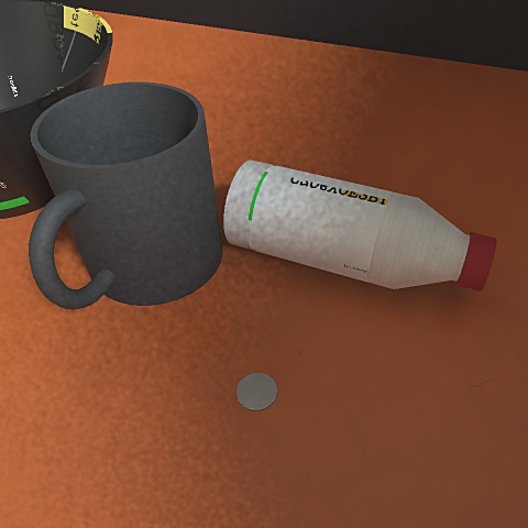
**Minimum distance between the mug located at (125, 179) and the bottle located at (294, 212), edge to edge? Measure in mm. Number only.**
5

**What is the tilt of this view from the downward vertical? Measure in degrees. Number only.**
44

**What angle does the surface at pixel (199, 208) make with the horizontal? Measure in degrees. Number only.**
90

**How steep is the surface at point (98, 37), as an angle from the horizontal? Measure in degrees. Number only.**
65

